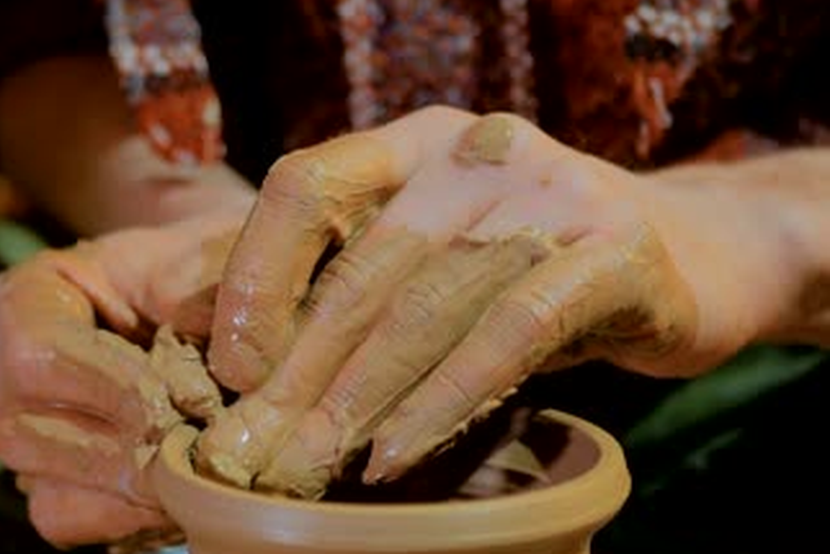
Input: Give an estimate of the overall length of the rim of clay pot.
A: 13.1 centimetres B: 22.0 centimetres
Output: A
